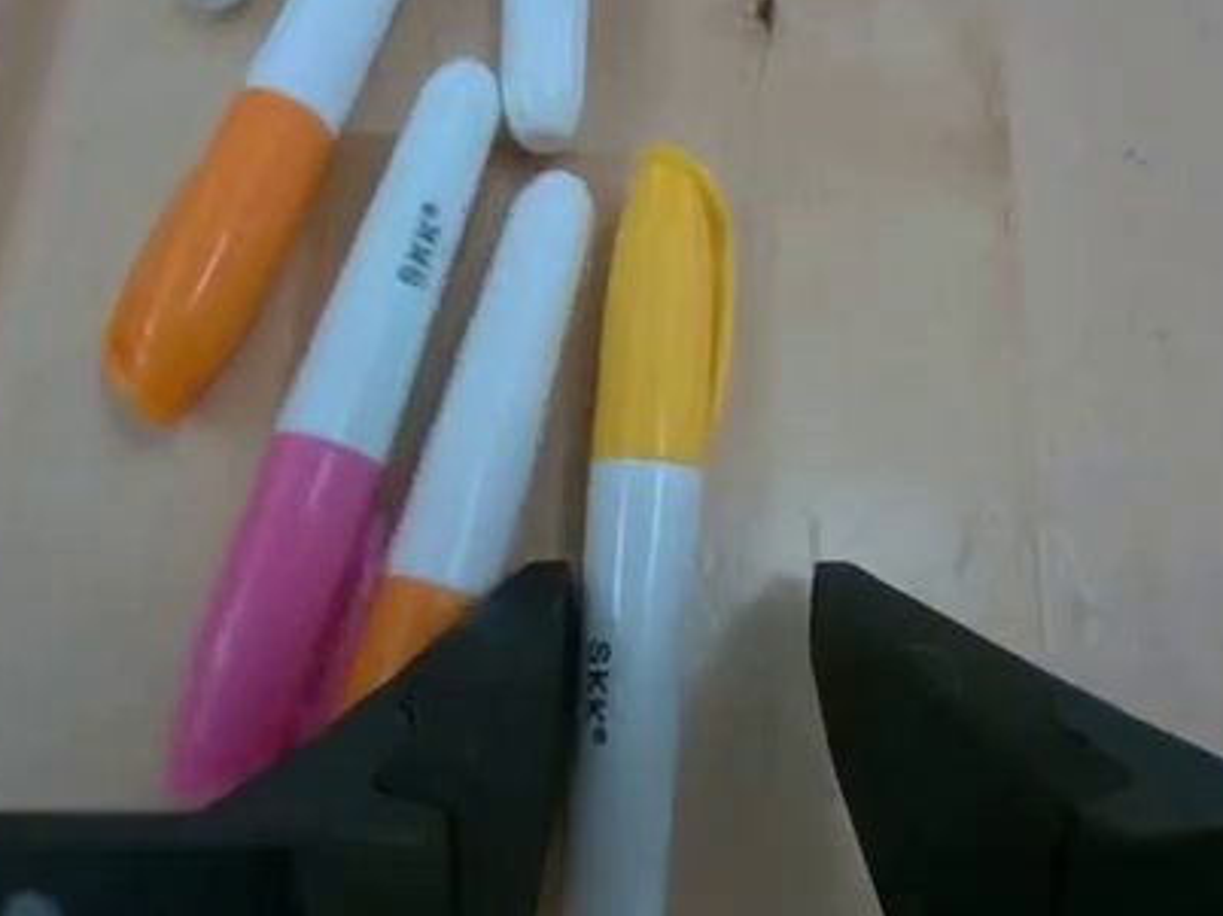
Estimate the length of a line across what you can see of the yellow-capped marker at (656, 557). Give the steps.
Physical size ≈ 1.0 cm
Edges: (587, 552), (696, 561)
Size in pixels = √((696 − 587)² + (561 − 552)²) = 109 px
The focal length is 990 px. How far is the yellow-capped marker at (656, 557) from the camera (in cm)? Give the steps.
Depth = focal length × physical size / size in pixels = 990 × 1.0 / 109 = 9.1 cm
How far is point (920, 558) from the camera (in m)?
0.102
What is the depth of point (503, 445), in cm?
9.1
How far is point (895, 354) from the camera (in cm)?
10.7
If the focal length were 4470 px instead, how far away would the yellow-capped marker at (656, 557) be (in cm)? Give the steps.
Depth = focal length × physical size / size in pixels = 4470 × 1.0 / 109 = 41.0 cm
